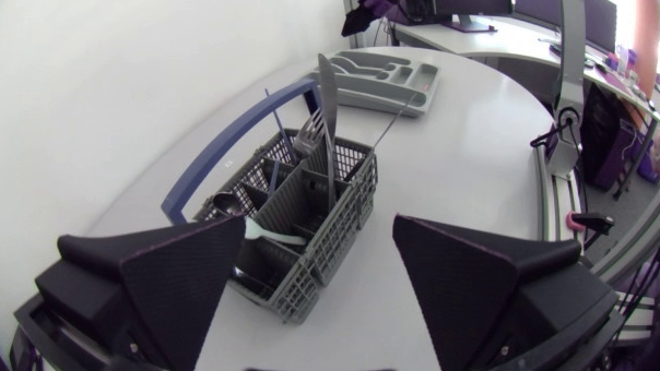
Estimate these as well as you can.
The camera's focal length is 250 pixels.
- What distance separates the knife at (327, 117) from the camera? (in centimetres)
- 26.0 centimetres
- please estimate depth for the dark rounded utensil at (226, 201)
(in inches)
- 11.2 inches
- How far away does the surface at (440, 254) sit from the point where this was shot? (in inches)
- 2.9 inches
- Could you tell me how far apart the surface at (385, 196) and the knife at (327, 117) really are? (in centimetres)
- 18.9 centimetres
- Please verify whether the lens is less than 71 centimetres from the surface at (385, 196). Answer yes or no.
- yes
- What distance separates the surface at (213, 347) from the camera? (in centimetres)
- 25.8 centimetres
